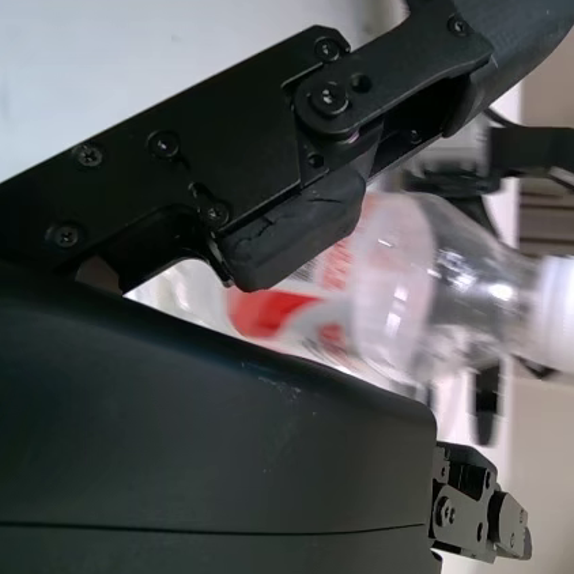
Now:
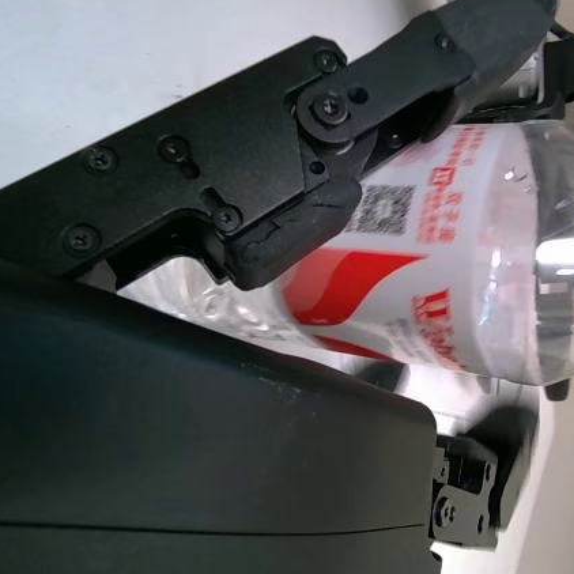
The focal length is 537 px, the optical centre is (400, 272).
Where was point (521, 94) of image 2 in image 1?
[465, 167]
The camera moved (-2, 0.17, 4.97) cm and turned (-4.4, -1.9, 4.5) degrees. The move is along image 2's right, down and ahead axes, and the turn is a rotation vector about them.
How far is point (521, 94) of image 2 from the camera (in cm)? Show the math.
Match in image 1: (465, 167)
Lens distortion: small
Without the rotation = (465, 167) rotated by (4.4, 1.9, -4.5) degrees = (474, 117)
Disparity in x = 474 - 521 = -47 px
Pixels from centre = 474 - 400 = 74 px
Depth = (focal length × move right - pixels from centre × move ahead) / disparity = (537 × (-2) - 74 × 4.97) / (-47) = (-1074 - 367.78) / (-47) = -1441.78 / (-47) = 30.7 cm
